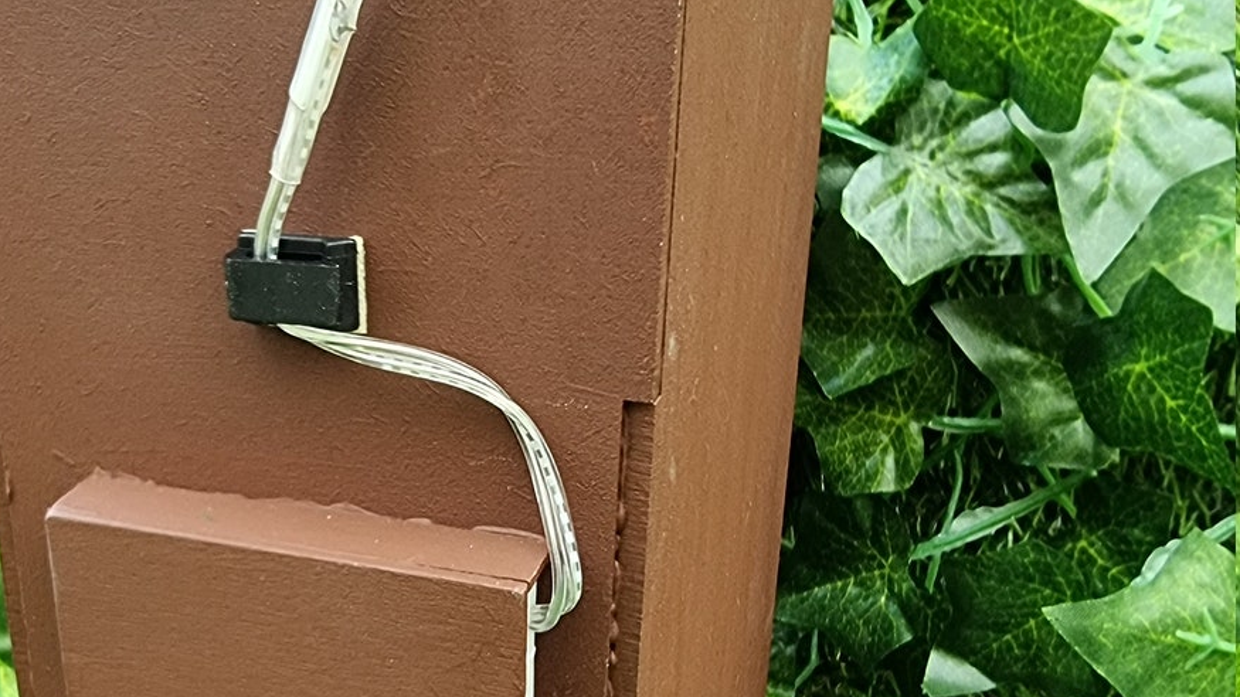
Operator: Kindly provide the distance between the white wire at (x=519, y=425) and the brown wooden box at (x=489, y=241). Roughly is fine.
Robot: Straight line: 1 inch.
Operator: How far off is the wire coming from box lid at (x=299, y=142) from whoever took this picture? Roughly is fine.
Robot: About 12 inches from the camera.
